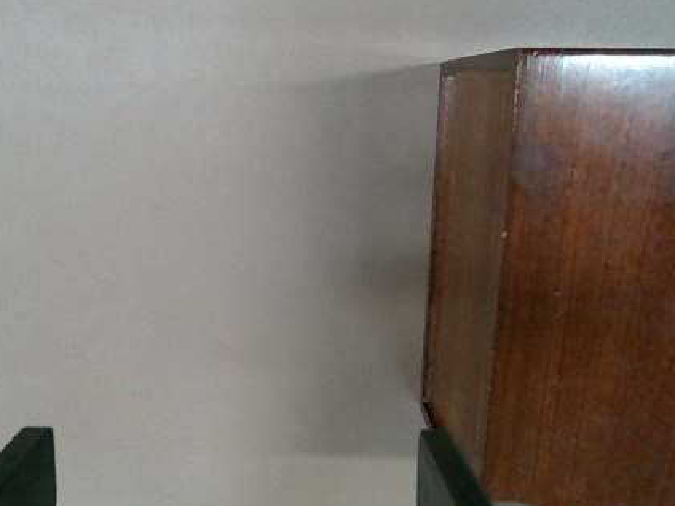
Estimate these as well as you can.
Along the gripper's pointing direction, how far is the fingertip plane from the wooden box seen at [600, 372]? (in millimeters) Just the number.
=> 238
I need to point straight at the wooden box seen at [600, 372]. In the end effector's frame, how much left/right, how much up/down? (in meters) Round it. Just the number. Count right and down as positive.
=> [0.23, 0.05]
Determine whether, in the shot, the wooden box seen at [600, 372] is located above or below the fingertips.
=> above
